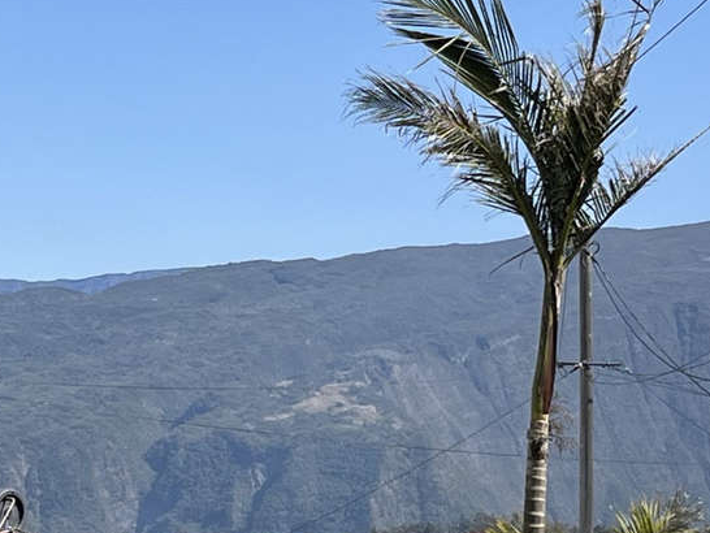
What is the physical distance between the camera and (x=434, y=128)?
14.5m

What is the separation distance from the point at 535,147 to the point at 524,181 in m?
0.33

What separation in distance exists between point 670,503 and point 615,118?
8.59 metres

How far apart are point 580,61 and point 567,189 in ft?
3.29

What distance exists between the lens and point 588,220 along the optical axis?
14.8 m

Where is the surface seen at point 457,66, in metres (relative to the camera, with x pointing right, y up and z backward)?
(0.79, 1.55, -14.29)

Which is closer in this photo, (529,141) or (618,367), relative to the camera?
(529,141)

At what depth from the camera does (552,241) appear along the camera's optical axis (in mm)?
14511

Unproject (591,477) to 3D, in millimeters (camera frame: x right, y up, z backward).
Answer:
(4187, -3747, -32770)

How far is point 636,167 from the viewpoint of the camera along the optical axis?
14.7 metres

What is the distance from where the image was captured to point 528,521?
14.1m

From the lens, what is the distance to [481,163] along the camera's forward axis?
14628 mm

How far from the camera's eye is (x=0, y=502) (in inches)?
1050

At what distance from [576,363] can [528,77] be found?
16996 millimetres

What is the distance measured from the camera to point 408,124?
14.6 meters

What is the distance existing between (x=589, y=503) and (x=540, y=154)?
18.4m

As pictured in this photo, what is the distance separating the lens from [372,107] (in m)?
14.7

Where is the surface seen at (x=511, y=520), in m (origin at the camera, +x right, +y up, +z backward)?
(2.20, -3.57, -25.94)

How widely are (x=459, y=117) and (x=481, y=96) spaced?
240 mm
